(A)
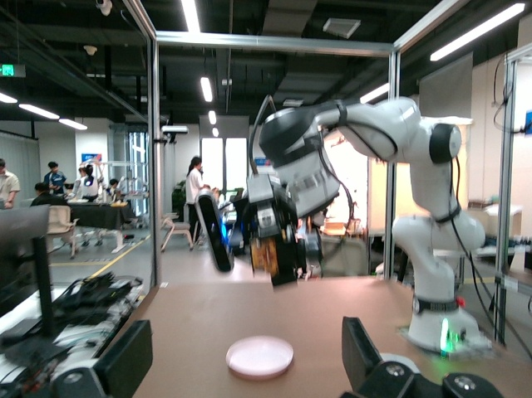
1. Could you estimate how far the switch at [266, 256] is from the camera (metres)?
Depth: 0.425 m.
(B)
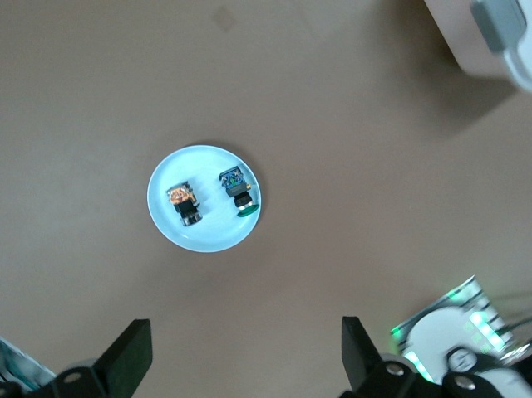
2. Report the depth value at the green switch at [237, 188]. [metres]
Looks like 0.513 m.
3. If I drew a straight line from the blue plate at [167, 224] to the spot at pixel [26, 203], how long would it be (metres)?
Roughly 0.235 m in a straight line.
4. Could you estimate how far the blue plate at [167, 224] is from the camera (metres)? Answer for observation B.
About 0.553 m.
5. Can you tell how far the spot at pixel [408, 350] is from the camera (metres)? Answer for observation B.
Approximately 0.637 m.
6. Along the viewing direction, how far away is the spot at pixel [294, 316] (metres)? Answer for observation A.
Maybe 1.199 m.
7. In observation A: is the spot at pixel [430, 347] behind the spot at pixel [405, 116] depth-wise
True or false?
true
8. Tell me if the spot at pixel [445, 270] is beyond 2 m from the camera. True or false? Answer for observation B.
false
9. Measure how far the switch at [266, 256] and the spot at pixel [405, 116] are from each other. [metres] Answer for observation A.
Approximately 0.486 m.
